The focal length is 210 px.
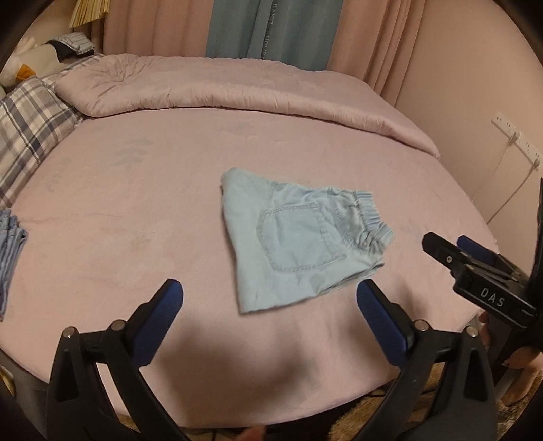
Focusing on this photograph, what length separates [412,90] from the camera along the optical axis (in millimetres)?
1068

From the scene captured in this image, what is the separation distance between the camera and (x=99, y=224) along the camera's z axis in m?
0.25

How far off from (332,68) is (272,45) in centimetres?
43.0

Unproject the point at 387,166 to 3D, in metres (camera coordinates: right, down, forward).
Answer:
(0.336, -0.165, 0.532)

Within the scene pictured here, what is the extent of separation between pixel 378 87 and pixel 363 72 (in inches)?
6.81

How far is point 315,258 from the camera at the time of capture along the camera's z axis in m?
0.26

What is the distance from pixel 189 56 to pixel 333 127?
1048 mm

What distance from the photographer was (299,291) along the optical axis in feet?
0.74

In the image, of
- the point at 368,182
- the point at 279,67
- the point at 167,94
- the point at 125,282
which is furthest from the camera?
the point at 279,67

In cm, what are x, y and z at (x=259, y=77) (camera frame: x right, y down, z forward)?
(-5.6, -62.5, 74.3)

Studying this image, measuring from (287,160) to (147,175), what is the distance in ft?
0.95

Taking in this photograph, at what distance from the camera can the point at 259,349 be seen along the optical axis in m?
0.20

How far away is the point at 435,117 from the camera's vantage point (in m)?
0.96

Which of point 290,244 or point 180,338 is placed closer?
point 180,338

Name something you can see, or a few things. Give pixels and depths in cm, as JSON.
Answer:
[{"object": "pink bedsheet", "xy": [136, 210], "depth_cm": 28.0}]

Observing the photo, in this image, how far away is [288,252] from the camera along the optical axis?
260mm

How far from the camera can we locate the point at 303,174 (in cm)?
41.4

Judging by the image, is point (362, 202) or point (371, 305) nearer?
point (371, 305)
